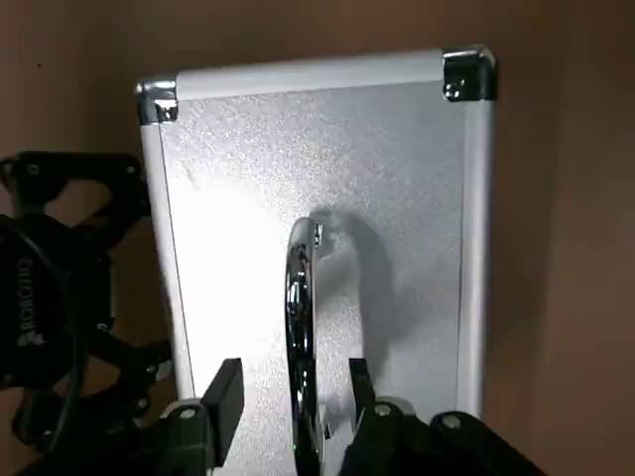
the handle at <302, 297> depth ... 135 millimeters
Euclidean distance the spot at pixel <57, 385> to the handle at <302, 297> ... 166 millimeters
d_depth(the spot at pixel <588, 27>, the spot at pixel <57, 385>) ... 65 millimeters
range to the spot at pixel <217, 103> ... 169 millimeters
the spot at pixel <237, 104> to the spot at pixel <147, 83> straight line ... 42 millimeters
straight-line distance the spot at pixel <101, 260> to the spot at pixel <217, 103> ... 118 millimeters
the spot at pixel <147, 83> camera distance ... 170 millimeters
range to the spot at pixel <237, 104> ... 168 millimeters
